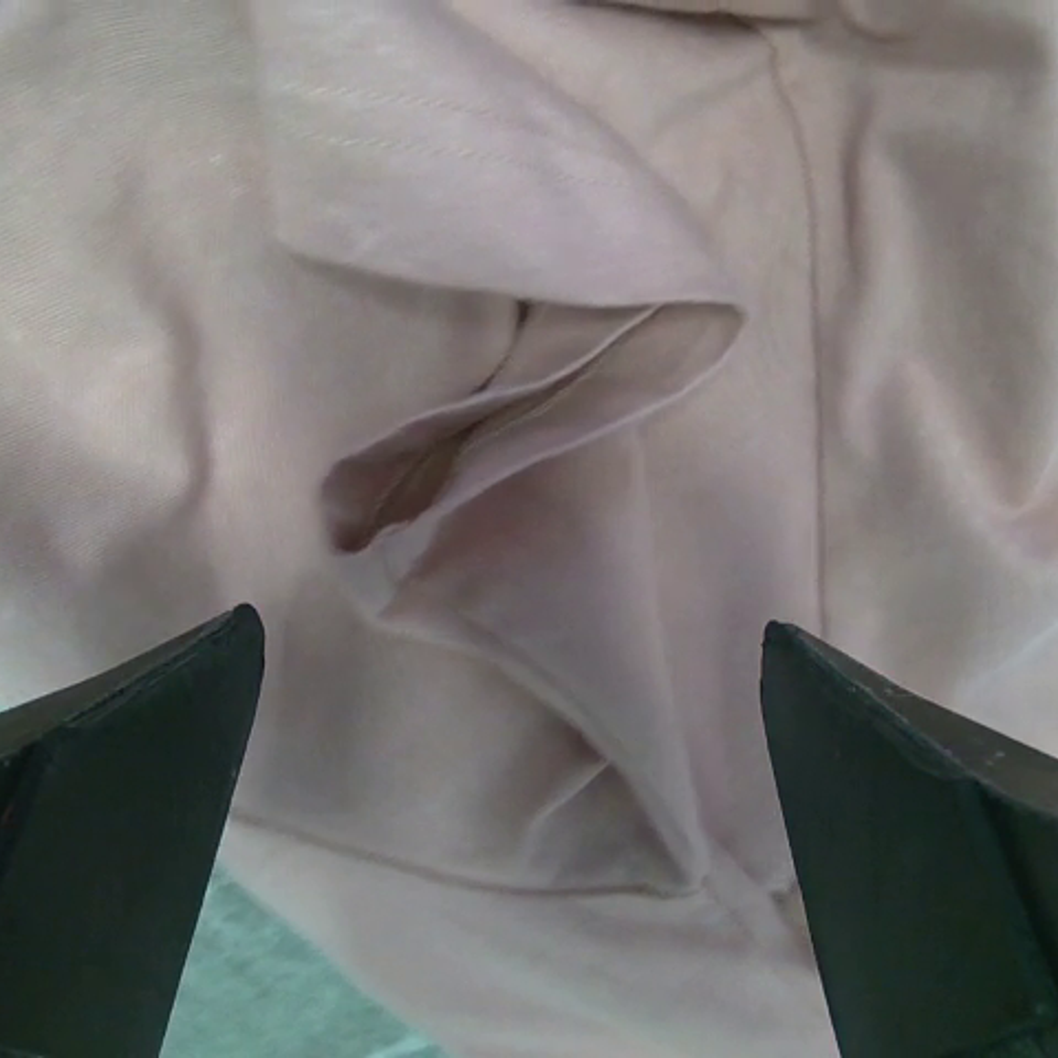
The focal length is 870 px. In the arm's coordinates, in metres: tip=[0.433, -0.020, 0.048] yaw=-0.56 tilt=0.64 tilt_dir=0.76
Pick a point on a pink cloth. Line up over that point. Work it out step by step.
Pink cloth: pixel (523, 463)
Where the gripper would land: (495, 597)
Error right in the picture ≈ 0.004 m
Error up in the picture ≈ 0.028 m
Picture right, in the arm's axes = (cos(yaw), sin(yaw)) = (cos(-0.56), sin(-0.56)) = (0.847, -0.531)
Picture up, in the arm's axes = (-sin(yaw), cos(yaw)) = (0.531, 0.847)
Move = error right · picture right + error up · picture up = 0.004 · (0.847, -0.531) + 0.028 · (0.531, 0.847) = (0.018, 0.022) m
Target = tip + move = (0.433, -0.020) + (0.018, 0.022) = (0.451, 0.002) m
Length of the move = √(0.018² + 0.022²) = 0.028 m
Lined up to begin with (within 0.02 m)? 0.028 ≥ 0.02, so no
